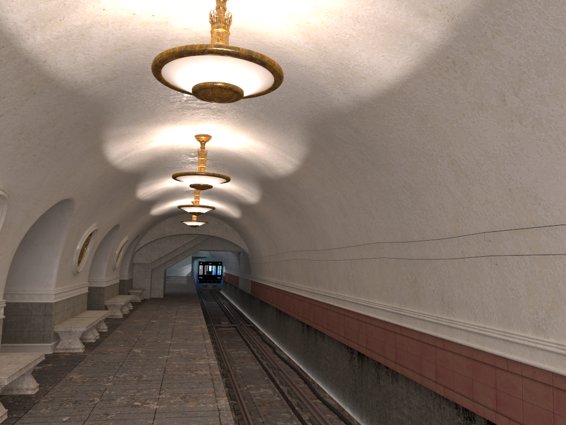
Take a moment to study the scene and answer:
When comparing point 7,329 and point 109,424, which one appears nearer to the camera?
point 109,424

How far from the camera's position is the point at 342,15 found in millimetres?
4024

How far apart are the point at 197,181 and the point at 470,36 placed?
5549 mm

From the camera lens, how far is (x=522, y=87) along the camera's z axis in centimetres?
350

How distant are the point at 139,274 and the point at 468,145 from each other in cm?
2119

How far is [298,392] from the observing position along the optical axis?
10454 mm

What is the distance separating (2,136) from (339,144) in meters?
3.95

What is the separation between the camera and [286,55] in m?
5.00

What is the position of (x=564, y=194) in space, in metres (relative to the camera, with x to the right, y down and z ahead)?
(2.13, -0.14, 3.71)

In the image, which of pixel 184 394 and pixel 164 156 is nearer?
pixel 184 394

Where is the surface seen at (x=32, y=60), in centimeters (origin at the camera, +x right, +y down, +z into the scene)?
(-212, -129, 416)

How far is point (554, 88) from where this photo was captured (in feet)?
10.8

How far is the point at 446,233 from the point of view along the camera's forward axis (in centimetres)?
553

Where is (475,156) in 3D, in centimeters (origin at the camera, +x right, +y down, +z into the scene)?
(175, -51, 445)

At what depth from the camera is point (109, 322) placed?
1423cm

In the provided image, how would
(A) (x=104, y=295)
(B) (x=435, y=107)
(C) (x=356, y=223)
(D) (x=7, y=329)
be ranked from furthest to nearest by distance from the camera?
1. (A) (x=104, y=295)
2. (D) (x=7, y=329)
3. (C) (x=356, y=223)
4. (B) (x=435, y=107)

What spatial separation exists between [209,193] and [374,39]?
11951 mm

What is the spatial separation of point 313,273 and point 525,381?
763 centimetres

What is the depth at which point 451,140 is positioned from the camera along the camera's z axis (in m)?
4.61

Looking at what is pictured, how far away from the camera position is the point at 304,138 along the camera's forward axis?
7197 mm

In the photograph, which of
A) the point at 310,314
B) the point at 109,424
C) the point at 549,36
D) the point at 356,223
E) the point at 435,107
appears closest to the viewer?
the point at 549,36

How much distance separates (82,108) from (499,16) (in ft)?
14.7

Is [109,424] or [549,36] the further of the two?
[109,424]
